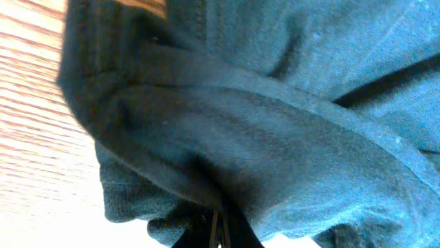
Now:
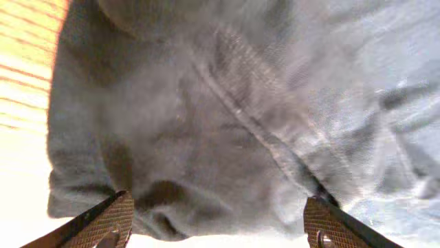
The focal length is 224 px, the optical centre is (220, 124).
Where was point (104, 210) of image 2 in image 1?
on the gripper
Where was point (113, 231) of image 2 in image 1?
on the gripper
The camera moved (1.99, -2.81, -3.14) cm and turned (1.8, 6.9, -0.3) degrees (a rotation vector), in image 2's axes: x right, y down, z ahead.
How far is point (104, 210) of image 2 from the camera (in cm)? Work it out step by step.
Same point in image 1: it moves with the camera, so can't triangulate
Depth by eye ≈ 7.3 cm
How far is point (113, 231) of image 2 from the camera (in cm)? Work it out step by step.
Same point in image 1: it moves with the camera, so can't triangulate
Depth by eye ≈ 8.0 cm
